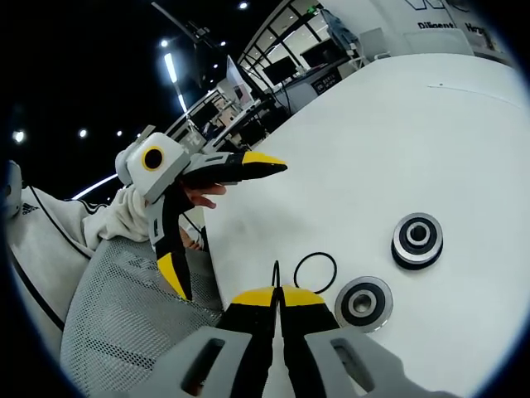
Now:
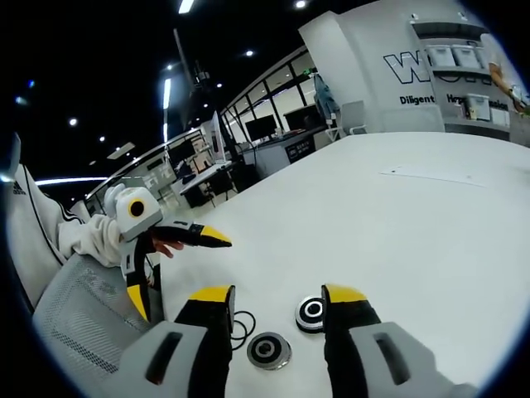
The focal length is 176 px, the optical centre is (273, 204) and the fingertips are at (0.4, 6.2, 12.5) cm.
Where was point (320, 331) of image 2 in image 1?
[431, 263]
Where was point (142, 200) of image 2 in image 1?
[158, 146]
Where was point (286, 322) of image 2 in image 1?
[381, 259]
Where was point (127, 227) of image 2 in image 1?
[148, 186]
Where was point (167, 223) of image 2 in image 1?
[197, 165]
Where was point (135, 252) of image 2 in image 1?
[163, 213]
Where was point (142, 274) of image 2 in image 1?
[176, 238]
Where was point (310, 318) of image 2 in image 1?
[416, 248]
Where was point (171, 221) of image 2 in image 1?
[201, 161]
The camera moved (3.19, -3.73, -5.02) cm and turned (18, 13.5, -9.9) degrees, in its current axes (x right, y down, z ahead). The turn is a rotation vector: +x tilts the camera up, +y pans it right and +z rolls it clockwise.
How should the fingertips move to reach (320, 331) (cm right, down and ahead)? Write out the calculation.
Same point in image 1: (431, 263)
Lens distortion: too large to triangulate
Depth ≈ 13.7 cm
Right of the camera ≈ 4.7 cm
Down from the camera ≈ 12.6 cm
Offset = (right, down, depth) - fingertips = (4.7, 12.6, 13.7) - (0.4, 6.2, 12.5) = (4.3, 6.4, 1.2) cm
Between the fingers? no
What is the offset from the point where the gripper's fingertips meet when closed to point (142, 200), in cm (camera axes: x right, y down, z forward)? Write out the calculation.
Same point in image 1: (158, 146)
Lens distortion: too large to triangulate
Depth ≈ 20.1 cm
Right of the camera ≈ -18.7 cm
Down from the camera ≈ -0.6 cm
Offset = (right, down, depth) - fingertips = (-18.7, -0.6, 20.1) - (0.4, 6.2, 12.5) = (-19.1, -6.8, 7.6) cm
Between the fingers? no
